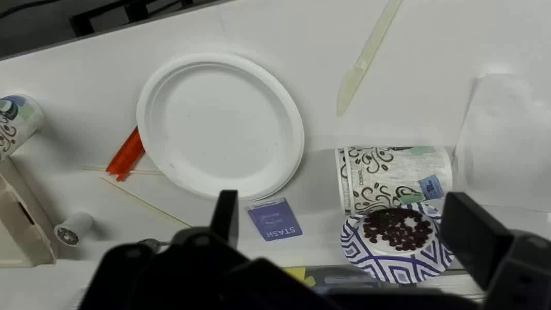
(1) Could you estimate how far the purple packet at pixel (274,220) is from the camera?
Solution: Roughly 57.8 centimeters
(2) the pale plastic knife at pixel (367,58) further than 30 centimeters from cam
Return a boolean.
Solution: True
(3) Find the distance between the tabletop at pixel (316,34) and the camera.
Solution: Roughly 43.2 centimeters
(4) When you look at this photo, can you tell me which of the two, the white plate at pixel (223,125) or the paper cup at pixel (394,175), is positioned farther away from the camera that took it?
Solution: The white plate
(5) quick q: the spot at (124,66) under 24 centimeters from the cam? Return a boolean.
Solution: False
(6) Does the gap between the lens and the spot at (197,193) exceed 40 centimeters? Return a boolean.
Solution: True
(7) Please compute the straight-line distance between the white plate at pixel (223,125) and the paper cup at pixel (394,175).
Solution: Roughly 22.9 centimeters
